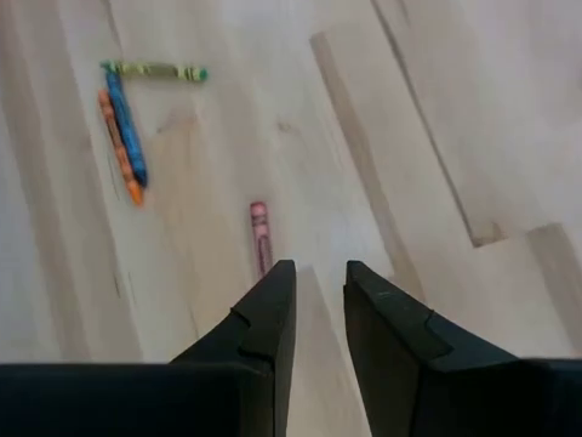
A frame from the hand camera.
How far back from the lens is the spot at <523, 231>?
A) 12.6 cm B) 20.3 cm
B
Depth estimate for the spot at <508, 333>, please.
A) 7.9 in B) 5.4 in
A
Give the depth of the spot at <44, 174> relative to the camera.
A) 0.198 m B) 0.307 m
B
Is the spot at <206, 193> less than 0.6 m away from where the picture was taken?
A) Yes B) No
A
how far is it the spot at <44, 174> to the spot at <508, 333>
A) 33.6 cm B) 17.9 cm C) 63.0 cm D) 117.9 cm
A
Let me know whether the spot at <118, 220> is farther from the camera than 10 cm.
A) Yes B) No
A
